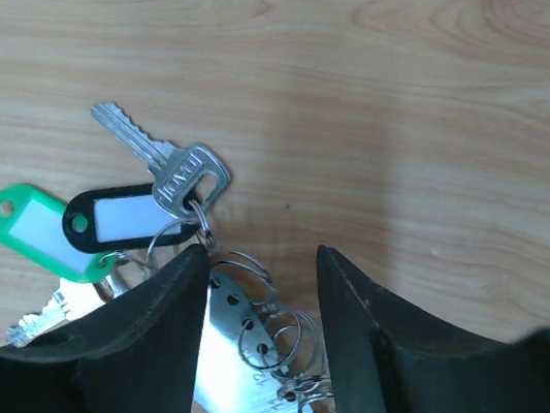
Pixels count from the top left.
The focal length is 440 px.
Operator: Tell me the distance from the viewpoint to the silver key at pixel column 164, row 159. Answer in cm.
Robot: approx. 14.9 centimetres
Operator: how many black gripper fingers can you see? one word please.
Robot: two
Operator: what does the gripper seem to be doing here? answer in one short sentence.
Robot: it seems to be reaching for a metal plate with rings on it.
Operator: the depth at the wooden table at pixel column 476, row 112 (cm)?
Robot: approx. 14.0 centimetres
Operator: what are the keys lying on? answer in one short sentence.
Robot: the keys are lying on a wood-grain surface.
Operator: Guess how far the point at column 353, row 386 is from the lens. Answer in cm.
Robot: approx. 10.3 centimetres
